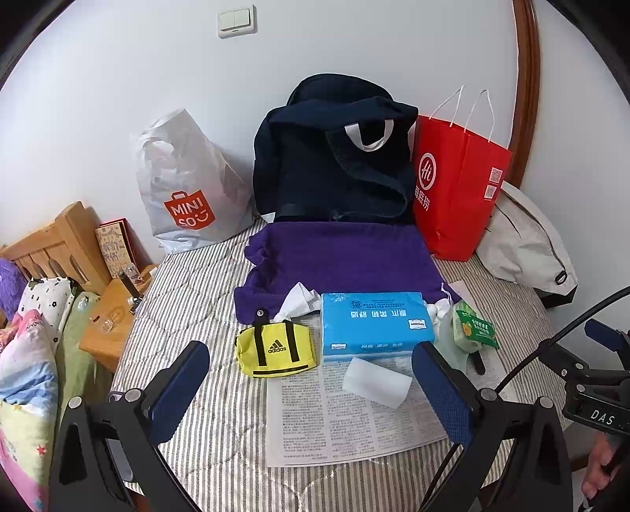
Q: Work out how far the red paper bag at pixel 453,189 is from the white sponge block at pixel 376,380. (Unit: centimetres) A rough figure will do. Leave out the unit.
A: 36
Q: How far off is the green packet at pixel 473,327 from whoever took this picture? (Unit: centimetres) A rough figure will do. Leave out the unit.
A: 30
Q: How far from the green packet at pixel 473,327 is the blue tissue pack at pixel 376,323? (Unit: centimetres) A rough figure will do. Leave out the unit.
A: 16
